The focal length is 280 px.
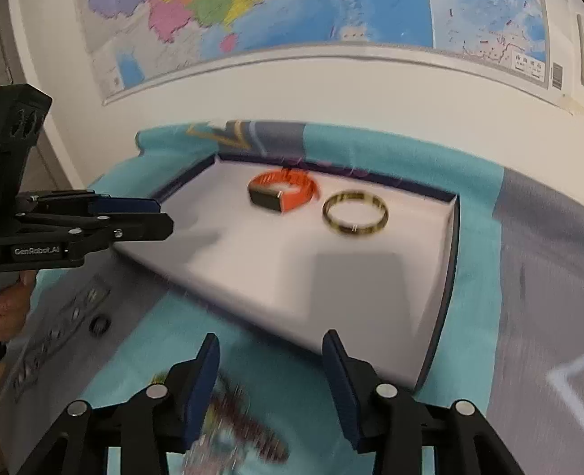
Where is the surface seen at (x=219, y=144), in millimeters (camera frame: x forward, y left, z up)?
(439, 119, 161)

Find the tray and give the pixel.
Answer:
(441, 284)

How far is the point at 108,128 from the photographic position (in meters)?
0.653

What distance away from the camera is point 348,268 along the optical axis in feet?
0.679

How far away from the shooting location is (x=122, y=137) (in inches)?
25.21

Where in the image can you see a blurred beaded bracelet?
(240,432)

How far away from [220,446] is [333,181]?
0.253 meters

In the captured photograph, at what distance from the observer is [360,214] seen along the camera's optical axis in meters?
0.254

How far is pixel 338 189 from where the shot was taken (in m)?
0.278

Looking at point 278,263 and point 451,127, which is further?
point 451,127

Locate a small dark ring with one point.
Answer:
(100, 323)

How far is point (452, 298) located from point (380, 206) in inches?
4.43

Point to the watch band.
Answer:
(285, 190)

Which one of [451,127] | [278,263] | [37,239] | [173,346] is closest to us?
[37,239]

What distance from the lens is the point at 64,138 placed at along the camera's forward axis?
0.921m

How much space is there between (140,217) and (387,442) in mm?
170

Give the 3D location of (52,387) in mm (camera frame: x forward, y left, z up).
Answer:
(139, 202, -120)

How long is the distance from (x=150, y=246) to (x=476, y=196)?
36.2 cm

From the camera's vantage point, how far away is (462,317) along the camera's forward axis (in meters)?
0.163

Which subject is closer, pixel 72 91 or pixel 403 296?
pixel 403 296

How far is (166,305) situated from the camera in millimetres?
203
